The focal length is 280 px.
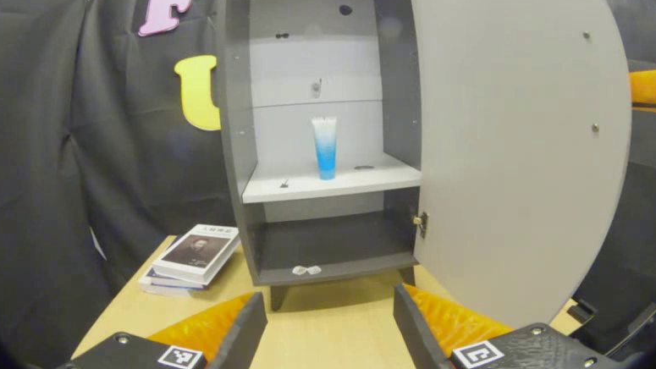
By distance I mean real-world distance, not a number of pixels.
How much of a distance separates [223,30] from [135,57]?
0.774 metres

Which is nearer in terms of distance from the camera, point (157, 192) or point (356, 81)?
point (356, 81)

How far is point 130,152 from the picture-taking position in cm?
86.2

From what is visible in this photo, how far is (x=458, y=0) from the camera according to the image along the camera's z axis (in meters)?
0.283

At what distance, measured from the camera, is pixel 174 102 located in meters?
0.860

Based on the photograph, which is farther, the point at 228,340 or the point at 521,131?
the point at 521,131

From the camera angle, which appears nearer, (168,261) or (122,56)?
(168,261)

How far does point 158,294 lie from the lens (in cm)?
62.5

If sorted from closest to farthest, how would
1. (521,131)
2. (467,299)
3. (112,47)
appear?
(521,131), (467,299), (112,47)

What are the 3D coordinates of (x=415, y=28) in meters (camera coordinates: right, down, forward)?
(0.184, -0.365, 0.453)

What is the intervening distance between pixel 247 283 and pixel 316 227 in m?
0.286

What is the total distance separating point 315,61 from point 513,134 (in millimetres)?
598

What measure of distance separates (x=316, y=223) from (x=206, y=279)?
1.201 ft

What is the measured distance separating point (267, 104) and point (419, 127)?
0.425m

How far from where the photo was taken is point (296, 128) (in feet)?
2.461

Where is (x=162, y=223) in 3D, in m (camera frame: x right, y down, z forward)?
(-0.696, 0.199, 0.977)

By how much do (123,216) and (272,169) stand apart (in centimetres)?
80.5

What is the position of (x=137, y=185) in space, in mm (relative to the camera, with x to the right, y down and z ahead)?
(-774, 23, 904)

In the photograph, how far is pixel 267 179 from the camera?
0.585m

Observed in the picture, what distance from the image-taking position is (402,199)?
2.181 ft

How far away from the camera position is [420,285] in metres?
0.655

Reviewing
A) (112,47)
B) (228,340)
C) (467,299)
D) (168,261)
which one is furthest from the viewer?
(112,47)

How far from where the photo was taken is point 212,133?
3.003 ft
